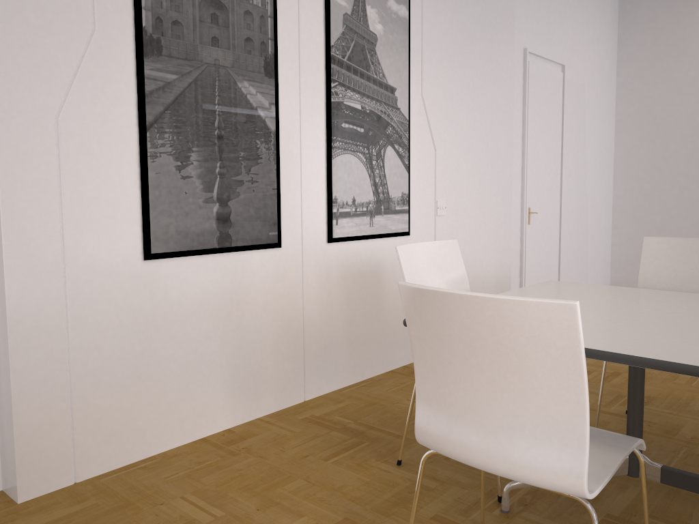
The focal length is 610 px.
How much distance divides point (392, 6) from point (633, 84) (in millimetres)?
4604

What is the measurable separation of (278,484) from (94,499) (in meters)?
0.70

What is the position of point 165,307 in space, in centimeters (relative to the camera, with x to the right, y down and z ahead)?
(-82, 26, 270)

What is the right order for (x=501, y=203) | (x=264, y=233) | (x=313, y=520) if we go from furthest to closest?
(x=501, y=203), (x=264, y=233), (x=313, y=520)

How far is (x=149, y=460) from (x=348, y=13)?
8.42 feet

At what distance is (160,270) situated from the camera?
268cm

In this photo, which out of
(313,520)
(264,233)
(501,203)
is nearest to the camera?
(313,520)

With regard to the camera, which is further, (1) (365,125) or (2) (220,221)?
(1) (365,125)

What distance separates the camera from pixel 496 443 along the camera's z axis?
1475mm

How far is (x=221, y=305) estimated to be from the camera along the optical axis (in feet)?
9.62

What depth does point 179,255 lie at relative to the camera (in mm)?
2734

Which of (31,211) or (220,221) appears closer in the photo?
(31,211)

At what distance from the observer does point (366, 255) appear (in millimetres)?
3727

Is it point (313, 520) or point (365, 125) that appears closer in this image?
point (313, 520)

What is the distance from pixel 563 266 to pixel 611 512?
4.48 m

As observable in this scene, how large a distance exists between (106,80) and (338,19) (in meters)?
1.46

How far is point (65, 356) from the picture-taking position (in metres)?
2.38

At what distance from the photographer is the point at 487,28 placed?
15.3 feet

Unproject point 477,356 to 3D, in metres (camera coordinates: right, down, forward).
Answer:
(0.31, 0.26, 1.46)

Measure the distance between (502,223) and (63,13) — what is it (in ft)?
12.0

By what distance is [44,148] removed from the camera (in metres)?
2.28

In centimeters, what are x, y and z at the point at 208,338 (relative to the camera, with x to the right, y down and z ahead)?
(-67, 43, 289)

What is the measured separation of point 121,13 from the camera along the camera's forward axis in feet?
8.13
